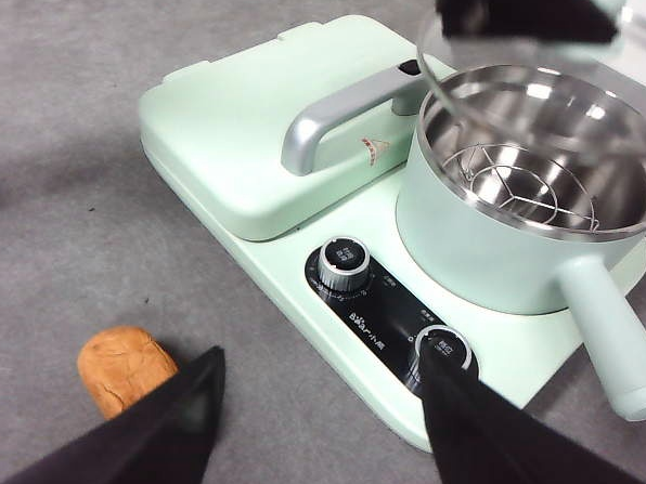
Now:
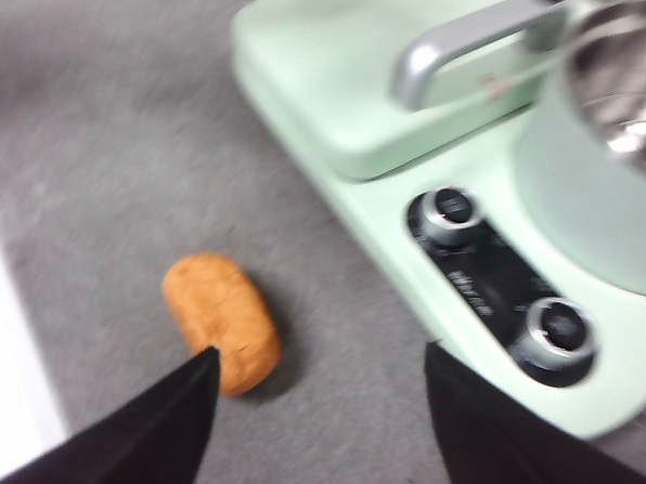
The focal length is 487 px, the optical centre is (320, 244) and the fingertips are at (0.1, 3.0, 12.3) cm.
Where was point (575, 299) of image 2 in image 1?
[453, 324]
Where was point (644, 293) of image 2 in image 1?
[512, 312]
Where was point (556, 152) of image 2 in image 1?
[425, 200]
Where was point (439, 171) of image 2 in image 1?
[334, 225]
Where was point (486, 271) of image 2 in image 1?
[379, 309]
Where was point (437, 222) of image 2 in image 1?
[334, 271]
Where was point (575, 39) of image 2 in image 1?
[430, 105]
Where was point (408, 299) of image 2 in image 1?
[315, 344]
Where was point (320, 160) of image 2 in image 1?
[227, 226]
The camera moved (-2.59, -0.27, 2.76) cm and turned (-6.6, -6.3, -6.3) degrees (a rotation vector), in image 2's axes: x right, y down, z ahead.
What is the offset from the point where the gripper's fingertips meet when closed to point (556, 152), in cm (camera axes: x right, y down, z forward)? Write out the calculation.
Same point in image 1: (425, 200)
Lens distortion: small
With the camera's turn undone = (425, 200) rotated by (6.6, 6.3, 6.3) degrees = (492, 156)
Parallax in x = 492 − 556 = -64 px
Pixels from centre = 492 − 320 = 172 px
Depth = (focal length × move right − pixels from centre × move ahead) ÷ parallax = (487 × (-2.59) − 172 × 2.76) ÷ (-64) = (-1261.33 − 474.72) ÷ (-64) = -1736.05 ÷ (-64) = 27.1 cm
Right of the camera ≈ 13.0 cm
Down from the camera ≈ -5.1 cm
Offset = (right, down, depth) − fingertips = (13.0, -5.1, 27.1) − (0.1, 3.0, 12.3) = (12.9, -8.1, 14.8) cm
If I closed now, would that point be between the fingertips? no
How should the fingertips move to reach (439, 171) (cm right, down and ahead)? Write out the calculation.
Same point in image 1: (334, 225)
Lens distortion: small
With the camera's turn undone = (334, 225) rotated by (6.6, 6.3, 6.3) degrees = (394, 173)
Parallax in x = 394 − 439 = -45 px
Pixels from centre = 394 − 320 = 74 px
Depth = (focal length × move right − pixels from centre × move ahead) ÷ parallax = (487 × (-2.59) − 74 × 2.76) ÷ (-45) = (-1261.33 − 204.24) ÷ (-45) = -1465.57 ÷ (-45) = 32.6 cm
Right of the camera = (x − centre x) × depth ÷ focal length = (439 − 320) × 32.6 ÷ 487 = 8.0 cm
Down from the camera = (y − centre y) × depth ÷ focal length = (171 − 244) × 32.6 ÷ 487 = -4.9 cm
Offset = (right, down, depth) − fingertips = (8.0, -4.9, 32.6) − (0.1, 3.0, 12.3) = (7.9, -7.9, 20.3) cm
If I closed now, would that point be between the fingertips? no
